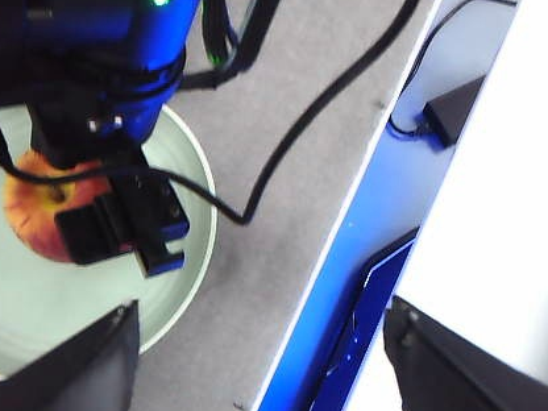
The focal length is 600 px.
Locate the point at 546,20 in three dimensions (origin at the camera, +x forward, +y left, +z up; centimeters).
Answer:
(41.5, -18.7, 12.8)

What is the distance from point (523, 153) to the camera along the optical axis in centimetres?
39.4

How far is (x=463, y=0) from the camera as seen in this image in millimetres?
1240

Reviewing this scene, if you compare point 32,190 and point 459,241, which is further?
point 459,241

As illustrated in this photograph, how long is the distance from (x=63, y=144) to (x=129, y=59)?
64 mm

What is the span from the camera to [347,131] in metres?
0.408

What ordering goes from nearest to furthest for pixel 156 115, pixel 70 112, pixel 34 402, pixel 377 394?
pixel 34 402 → pixel 70 112 → pixel 156 115 → pixel 377 394

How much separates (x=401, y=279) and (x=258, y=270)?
9.0 centimetres

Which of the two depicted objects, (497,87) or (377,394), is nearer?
(377,394)

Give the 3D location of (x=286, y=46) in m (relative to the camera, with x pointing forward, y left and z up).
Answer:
(0.425, -0.009, 0.113)

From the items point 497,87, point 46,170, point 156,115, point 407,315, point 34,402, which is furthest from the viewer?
point 497,87

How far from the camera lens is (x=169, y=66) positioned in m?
0.234

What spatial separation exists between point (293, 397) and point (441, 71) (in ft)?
2.282

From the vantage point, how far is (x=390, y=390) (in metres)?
0.362

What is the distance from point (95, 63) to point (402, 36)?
26.9 cm

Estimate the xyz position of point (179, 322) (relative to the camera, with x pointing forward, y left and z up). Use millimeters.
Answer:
(381, 60, -74)

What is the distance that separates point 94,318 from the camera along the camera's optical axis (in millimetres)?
378

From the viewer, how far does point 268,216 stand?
1.298ft

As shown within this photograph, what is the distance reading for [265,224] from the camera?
39.4cm

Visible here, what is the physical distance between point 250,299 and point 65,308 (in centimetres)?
11.8

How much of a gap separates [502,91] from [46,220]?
0.985 feet

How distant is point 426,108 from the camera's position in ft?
3.854

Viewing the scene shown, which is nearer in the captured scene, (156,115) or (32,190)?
(156,115)
